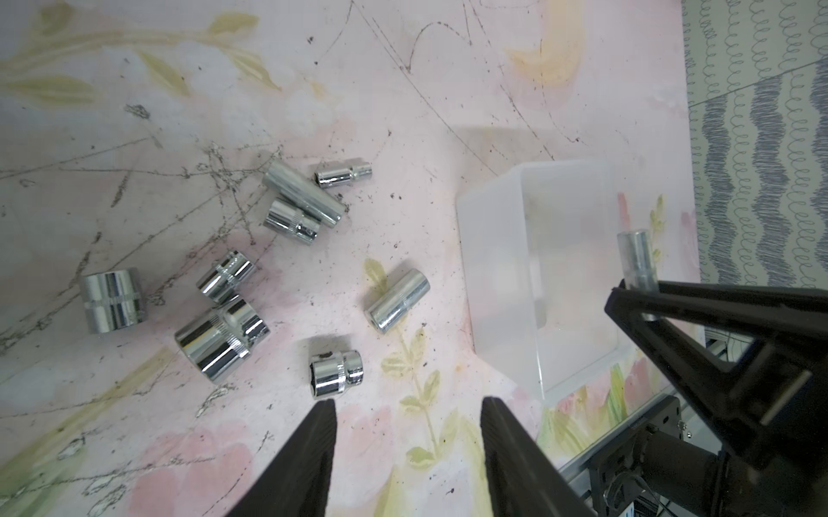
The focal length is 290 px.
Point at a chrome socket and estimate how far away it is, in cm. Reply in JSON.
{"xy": [334, 367], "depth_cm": 17.2}
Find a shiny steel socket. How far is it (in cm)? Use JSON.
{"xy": [110, 291], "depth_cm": 13.0}
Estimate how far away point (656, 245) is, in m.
0.40
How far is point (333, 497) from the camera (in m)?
0.19
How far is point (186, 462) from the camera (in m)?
0.15
